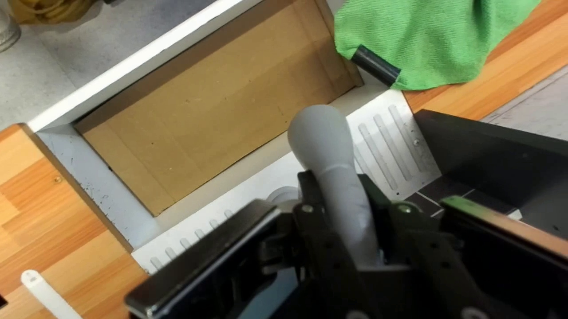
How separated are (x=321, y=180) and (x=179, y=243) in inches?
10.18

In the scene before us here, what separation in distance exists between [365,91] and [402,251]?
1.008ft

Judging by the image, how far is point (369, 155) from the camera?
13.69 inches

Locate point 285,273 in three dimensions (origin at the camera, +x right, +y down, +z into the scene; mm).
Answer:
(1, 43, 123)

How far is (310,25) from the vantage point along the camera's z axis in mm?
395

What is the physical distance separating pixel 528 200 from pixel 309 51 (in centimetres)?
28.0

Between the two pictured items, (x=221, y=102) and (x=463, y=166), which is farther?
(x=221, y=102)

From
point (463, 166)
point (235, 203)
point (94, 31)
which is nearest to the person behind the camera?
point (463, 166)

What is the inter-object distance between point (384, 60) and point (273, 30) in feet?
0.49

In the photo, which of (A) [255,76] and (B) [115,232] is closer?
(B) [115,232]

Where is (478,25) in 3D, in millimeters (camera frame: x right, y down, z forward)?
(180, -124, 301)

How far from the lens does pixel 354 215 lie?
12.6 centimetres

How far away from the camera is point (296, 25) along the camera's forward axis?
0.40 meters

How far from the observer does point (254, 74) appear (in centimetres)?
40.9

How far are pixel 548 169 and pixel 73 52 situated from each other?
0.97 meters

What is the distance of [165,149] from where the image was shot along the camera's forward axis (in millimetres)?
421

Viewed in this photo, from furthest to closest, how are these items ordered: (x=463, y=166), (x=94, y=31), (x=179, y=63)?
(x=94, y=31), (x=179, y=63), (x=463, y=166)

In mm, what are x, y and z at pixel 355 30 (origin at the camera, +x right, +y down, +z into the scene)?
(69, -125, 312)

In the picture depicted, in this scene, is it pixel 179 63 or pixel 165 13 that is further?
pixel 165 13

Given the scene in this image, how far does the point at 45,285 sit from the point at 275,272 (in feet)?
1.16

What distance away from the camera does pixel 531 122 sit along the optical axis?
294 millimetres

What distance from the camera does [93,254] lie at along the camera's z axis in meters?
0.35

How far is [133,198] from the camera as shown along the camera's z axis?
16.90 inches
